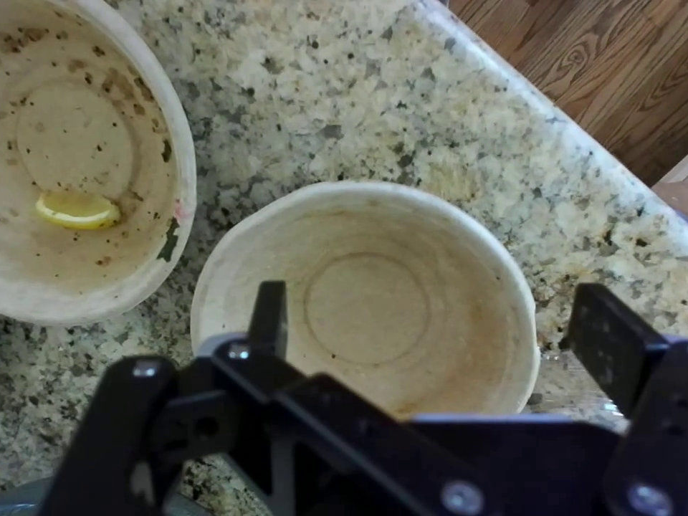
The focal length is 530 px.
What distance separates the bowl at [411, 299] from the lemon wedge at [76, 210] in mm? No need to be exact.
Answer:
236 millimeters
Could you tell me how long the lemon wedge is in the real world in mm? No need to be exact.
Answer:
56 millimeters
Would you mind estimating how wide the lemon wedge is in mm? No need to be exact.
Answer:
27 millimeters
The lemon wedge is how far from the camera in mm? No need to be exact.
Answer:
358 millimeters
